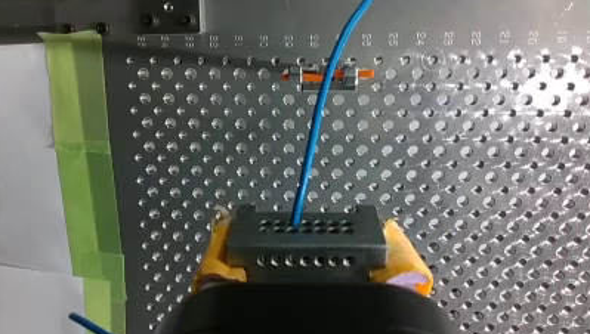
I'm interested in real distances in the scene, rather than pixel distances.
dist the spot at pixel [269, 158] to the spot at pixel [512, 164] - 0.192 meters
depth reading for the spot at pixel [151, 150] - 0.381 meters
estimated depth of the spot at pixel [490, 250] - 0.363 meters
the spot at pixel [589, 111] depth - 0.332 meters
point-to-point distance the spot at pixel [490, 250]–the spot at pixel [460, 118] - 0.112 meters
point-to-point distance the spot at pixel [589, 111]–the spot at pixel [27, 285] - 0.509 meters
